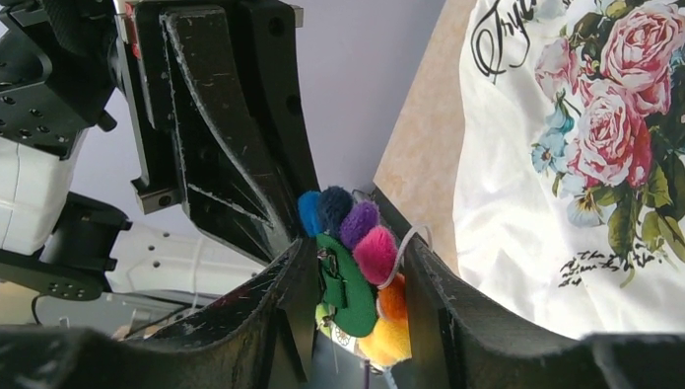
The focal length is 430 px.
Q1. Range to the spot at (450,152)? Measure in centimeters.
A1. 54.5cm

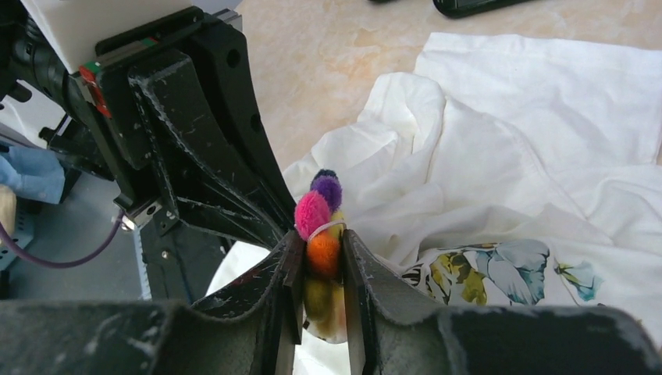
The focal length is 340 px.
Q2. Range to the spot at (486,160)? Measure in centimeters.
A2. 25.1cm

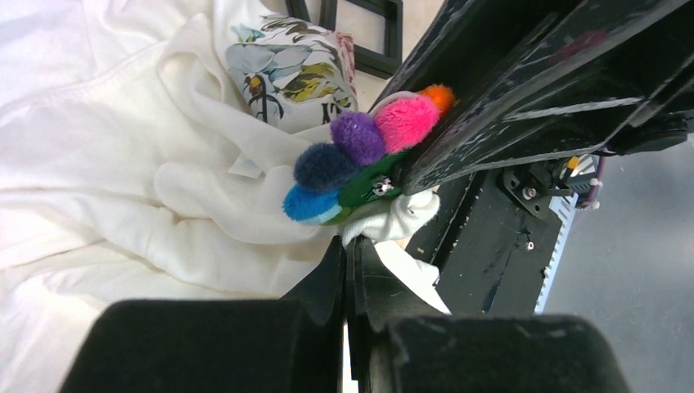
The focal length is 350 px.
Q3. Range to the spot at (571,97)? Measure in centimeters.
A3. 11.0cm

